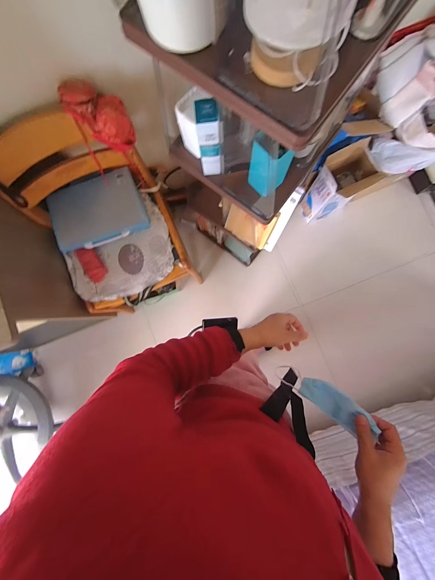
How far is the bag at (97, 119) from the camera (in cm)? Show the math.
Endpoints: (65, 80), (134, 145)
Actual size ~ 26.3 cm
Size in pixels = sqrt((134 - 65)**2 + (145 - 80)**2) = 95 px
Focal length ~ 250 px
Distance from the camera = focal length * actual size / size in pixels = 250 * 26.3 / 95 = 69.2 cm
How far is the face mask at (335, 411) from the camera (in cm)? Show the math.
Endpoints: (302, 379), (378, 437)
Actual size ~ 16.3 cm
Size in pixels = sqrt((378 - 302)**2 + (437 - 379)**2) = 96 px
Distance from the camera = focal length * actual size / size in pixels = 250 * 16.3 / 96 = 42.4 cm
